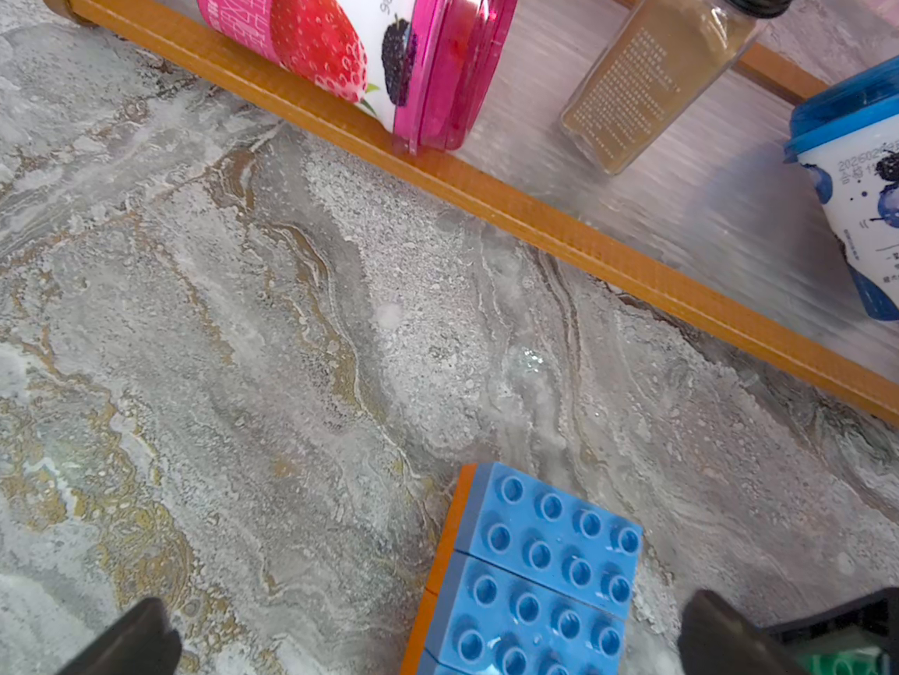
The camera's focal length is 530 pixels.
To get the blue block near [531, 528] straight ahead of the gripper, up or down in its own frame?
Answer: down
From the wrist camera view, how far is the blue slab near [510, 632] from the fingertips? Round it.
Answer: 10 centimetres
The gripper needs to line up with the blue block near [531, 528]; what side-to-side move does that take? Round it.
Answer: right by 4 centimetres
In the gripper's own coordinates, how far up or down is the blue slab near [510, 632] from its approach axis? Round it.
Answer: down by 8 centimetres
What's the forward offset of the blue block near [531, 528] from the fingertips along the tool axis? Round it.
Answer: 7 centimetres
